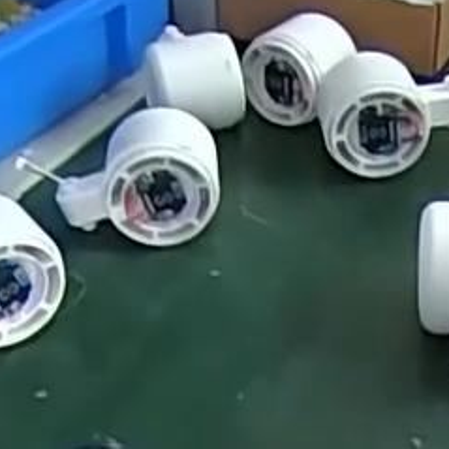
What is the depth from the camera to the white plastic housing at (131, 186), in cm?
57.3
